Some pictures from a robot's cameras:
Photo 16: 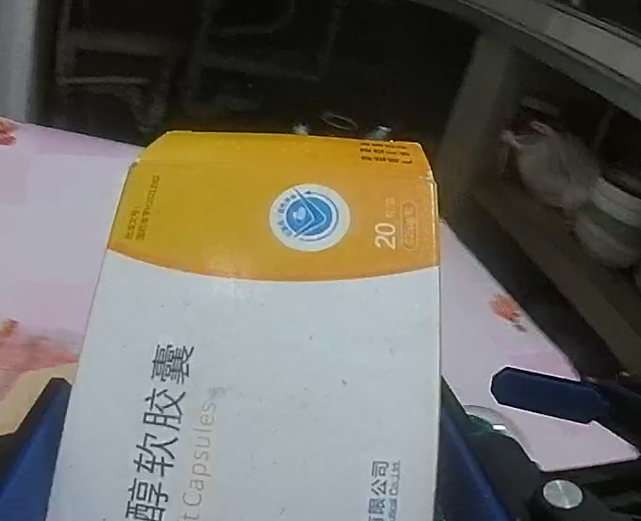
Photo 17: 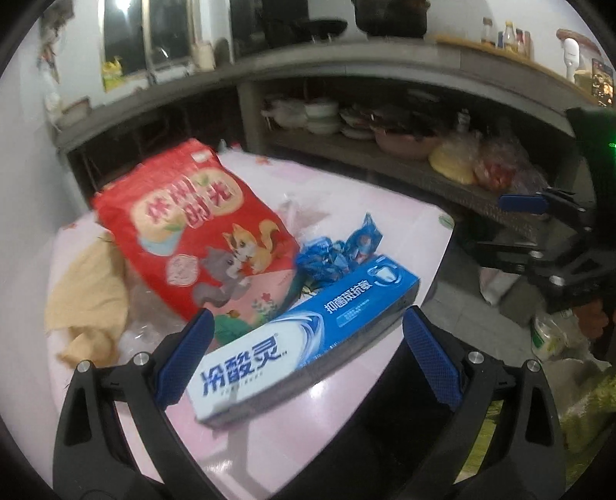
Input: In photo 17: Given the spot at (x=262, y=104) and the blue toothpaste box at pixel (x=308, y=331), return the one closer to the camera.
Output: The blue toothpaste box at pixel (x=308, y=331)
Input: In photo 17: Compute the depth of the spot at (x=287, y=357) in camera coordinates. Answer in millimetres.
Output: About 142mm
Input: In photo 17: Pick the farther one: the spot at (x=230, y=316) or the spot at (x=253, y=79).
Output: The spot at (x=253, y=79)
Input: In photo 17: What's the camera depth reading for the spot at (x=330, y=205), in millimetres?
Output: About 341mm
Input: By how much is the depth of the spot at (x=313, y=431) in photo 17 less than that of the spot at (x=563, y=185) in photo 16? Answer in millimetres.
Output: 960mm
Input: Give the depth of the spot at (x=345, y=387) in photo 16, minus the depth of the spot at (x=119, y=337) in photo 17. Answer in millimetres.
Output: -23mm
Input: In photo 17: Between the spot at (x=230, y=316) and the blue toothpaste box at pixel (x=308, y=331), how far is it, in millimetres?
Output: About 63mm
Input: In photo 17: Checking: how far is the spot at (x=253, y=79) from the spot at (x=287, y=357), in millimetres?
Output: About 1137mm
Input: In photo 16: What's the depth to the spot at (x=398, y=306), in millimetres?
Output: About 118mm
